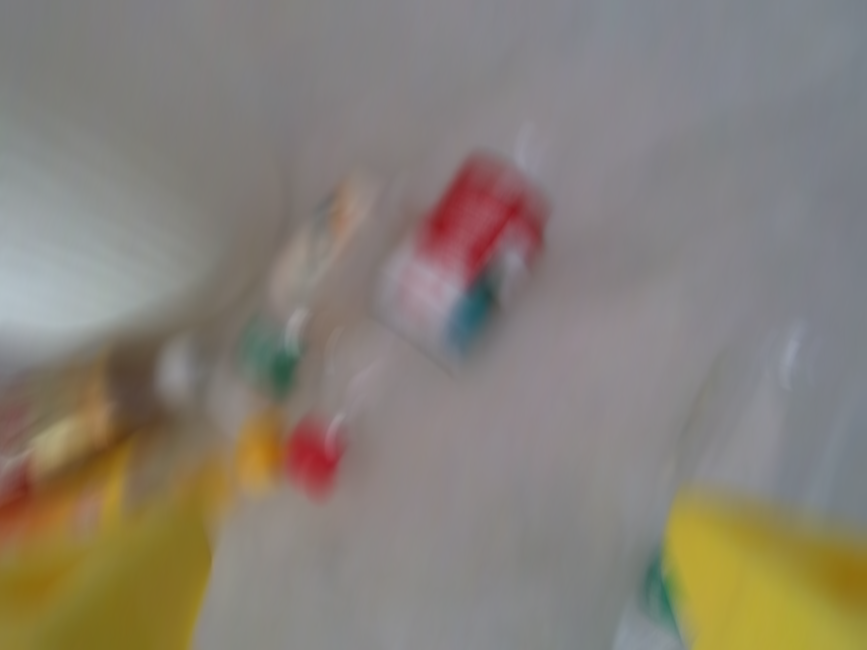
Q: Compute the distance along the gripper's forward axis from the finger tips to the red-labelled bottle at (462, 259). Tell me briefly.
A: Close to 194 mm.
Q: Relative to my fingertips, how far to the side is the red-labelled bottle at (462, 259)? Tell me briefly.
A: Around 16 mm to the right.
